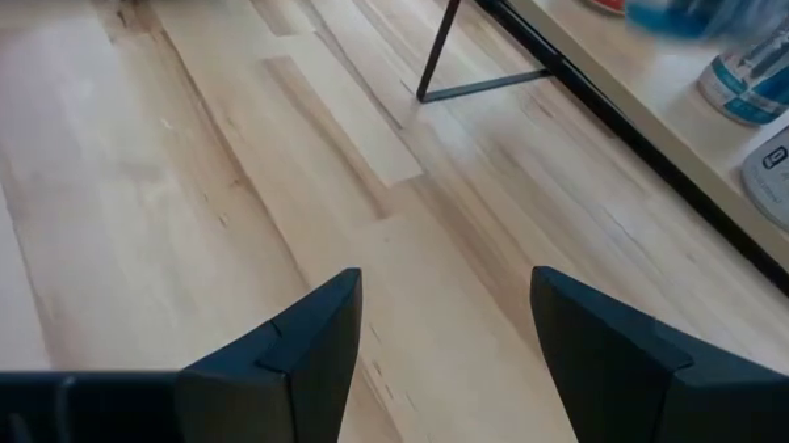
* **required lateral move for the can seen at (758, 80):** right
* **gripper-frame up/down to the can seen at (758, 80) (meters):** 0.040 up
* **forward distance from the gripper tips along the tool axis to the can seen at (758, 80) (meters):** 0.162
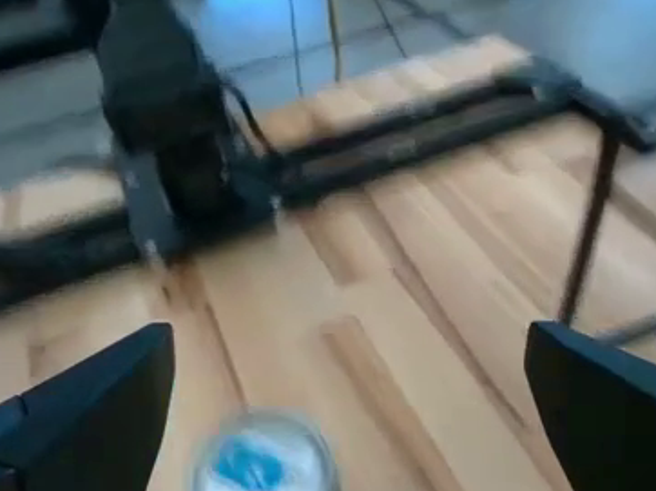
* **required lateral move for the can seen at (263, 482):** left
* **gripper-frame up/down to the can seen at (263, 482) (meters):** 0.090 down
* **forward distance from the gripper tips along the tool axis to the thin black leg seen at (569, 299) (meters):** 0.198
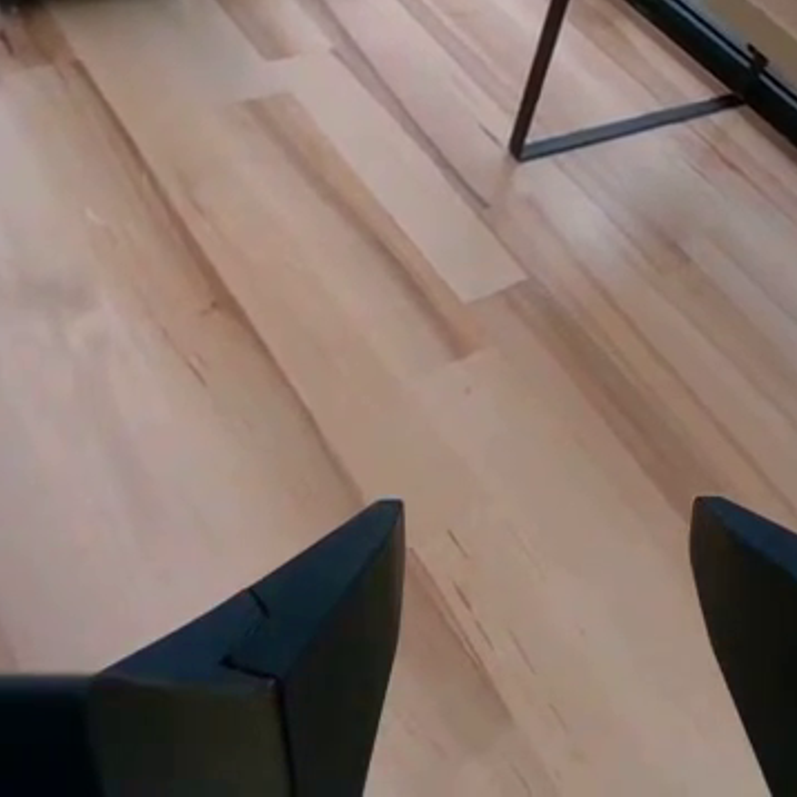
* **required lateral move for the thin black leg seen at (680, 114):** right
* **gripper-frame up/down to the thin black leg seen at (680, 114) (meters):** 0.066 up
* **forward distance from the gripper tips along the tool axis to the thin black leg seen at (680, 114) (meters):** 0.423
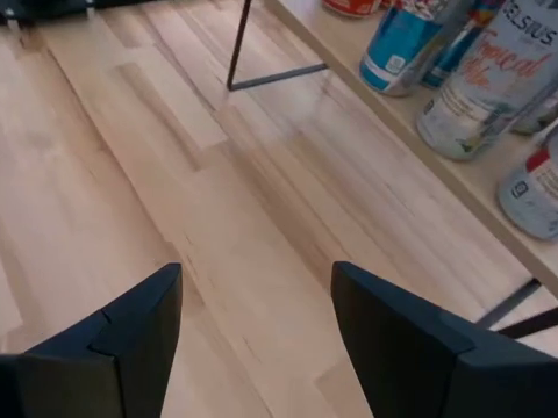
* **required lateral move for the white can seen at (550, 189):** right
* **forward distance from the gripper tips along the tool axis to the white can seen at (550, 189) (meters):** 0.129
